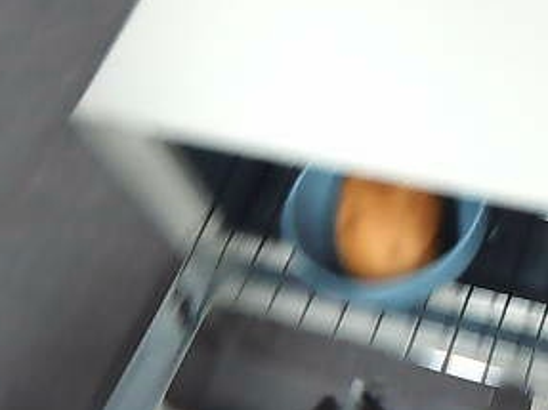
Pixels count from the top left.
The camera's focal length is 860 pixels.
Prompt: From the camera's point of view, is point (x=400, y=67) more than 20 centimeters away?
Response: Yep

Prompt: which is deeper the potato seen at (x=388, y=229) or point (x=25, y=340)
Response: It's point (x=25, y=340).

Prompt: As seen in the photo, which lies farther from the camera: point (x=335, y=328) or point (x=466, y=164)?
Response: Point (x=335, y=328) is the farther one.

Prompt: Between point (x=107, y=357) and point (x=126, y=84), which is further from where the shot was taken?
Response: Point (x=107, y=357) lies farther out.

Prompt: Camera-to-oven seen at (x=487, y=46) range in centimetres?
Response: The oven seen at (x=487, y=46) sits about 42.1 centimeters away.

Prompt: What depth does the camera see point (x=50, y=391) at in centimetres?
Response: Roughly 62.4 centimeters from the viewpoint.

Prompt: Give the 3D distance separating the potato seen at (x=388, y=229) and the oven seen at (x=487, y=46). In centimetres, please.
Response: Somewhere around 11.0 centimeters.

